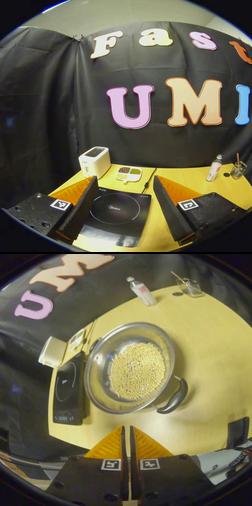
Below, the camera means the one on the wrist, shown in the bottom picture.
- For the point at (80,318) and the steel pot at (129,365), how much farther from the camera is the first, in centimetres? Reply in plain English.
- The additional distance from the camera to the point at (80,318), beyond the steel pot at (129,365), is 24.8 cm.
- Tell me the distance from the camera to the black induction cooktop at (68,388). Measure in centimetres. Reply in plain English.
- In this image, the depth of the black induction cooktop at (68,388) is roughly 44.4 cm.
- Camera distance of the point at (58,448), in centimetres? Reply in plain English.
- The point at (58,448) lies at roughly 67.6 cm from the camera.
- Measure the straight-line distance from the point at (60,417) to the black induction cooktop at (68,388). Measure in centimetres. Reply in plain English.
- Measured in 3D, the distance from the point at (60,417) to the black induction cooktop at (68,388) is 16.1 cm.
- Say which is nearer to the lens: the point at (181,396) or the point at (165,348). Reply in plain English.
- Of the point at (181,396) and the point at (165,348), the one in front from the camera's view is the point at (181,396).
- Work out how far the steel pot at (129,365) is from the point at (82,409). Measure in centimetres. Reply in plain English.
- The 3D distance between the steel pot at (129,365) and the point at (82,409) comes to 24.3 cm.
